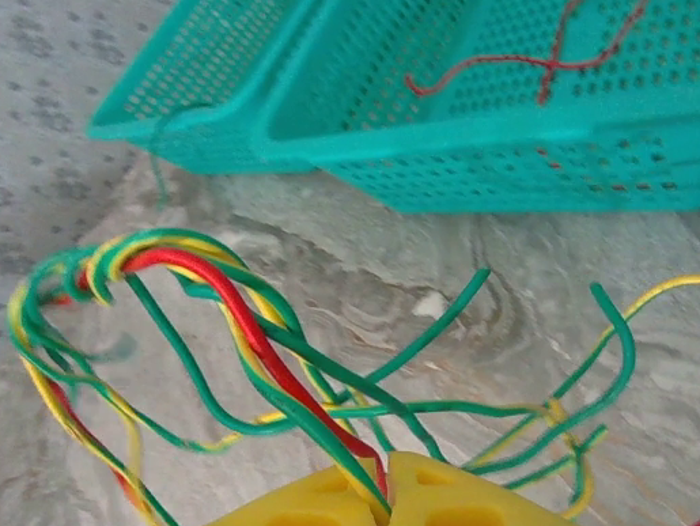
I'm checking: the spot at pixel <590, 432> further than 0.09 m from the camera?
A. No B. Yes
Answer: B. Yes
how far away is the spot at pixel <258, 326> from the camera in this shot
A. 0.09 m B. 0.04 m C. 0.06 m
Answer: A. 0.09 m
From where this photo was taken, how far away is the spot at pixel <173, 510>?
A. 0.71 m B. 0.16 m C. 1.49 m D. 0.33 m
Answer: D. 0.33 m
